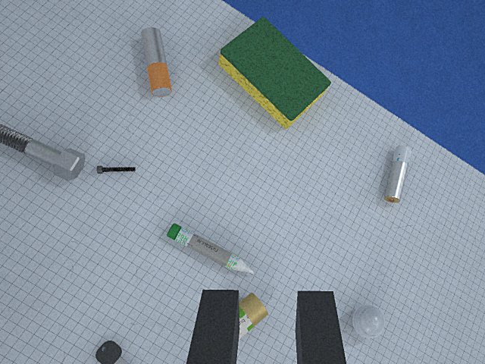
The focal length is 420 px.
Query: The gripper tips — how far from the sponge at (273, 72), in m?
Result: 0.355
Query: For the fingertips to meet the battery at (250, 313), what sideways, vertical and forward/back shift is required, in m?
Result: left by 0.021 / down by 0.182 / forward by 0.182
Query: From the jaws, how far left or right is the ball at (368, 321), in m?
Result: right by 0.090
Query: how much to nudge the hand left or right for point (103, 56)
Use m.
Result: left by 0.177
